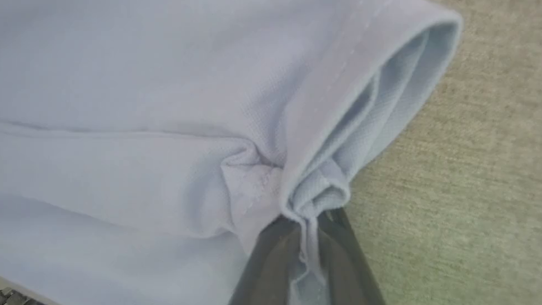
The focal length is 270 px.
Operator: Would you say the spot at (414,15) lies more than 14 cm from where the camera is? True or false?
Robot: false
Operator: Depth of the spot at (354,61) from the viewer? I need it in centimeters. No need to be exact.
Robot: 7 cm
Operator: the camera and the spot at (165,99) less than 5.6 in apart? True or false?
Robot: true
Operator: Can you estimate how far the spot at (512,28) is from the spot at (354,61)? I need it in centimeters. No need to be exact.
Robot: 5 cm
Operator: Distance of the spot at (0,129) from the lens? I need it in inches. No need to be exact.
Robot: 6 in
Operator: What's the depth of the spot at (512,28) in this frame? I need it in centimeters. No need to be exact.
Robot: 7 cm
